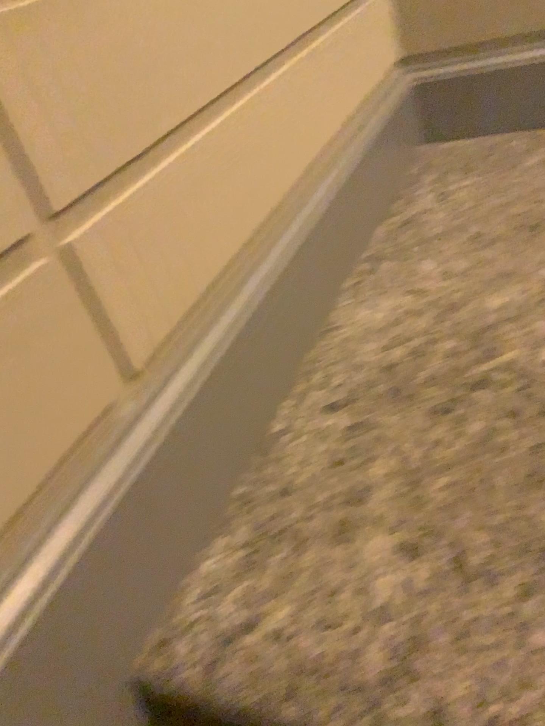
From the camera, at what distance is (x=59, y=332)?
892 mm

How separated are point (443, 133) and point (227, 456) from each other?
196 cm

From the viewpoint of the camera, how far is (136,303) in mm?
1023

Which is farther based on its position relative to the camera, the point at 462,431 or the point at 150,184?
the point at 462,431

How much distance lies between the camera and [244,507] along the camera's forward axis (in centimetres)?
121

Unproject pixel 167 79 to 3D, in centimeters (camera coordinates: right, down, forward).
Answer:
(-19, -50, 108)

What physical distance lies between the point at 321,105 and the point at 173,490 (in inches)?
46.7

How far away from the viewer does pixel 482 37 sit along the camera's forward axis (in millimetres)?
2328

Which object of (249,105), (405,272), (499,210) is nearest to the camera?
(249,105)

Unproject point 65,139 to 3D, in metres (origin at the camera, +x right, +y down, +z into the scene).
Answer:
(-0.31, -0.32, 0.90)

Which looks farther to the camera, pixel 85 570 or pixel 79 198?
pixel 79 198

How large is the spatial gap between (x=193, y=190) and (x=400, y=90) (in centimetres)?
147

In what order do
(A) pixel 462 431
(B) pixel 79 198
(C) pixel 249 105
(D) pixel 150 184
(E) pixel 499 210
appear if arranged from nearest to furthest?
(B) pixel 79 198
(D) pixel 150 184
(A) pixel 462 431
(C) pixel 249 105
(E) pixel 499 210

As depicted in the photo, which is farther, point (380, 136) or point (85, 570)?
point (380, 136)

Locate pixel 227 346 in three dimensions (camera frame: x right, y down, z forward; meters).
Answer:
(-0.09, -0.02, 1.20)

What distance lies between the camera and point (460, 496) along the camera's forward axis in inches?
42.8

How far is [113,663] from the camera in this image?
0.95 metres

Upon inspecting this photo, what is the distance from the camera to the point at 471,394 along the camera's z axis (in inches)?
50.7

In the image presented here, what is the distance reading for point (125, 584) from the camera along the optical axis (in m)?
0.95

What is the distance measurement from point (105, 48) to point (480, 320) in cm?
102

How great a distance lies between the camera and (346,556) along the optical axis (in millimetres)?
1053

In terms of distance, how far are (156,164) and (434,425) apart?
2.45 ft

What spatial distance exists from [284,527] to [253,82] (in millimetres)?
974
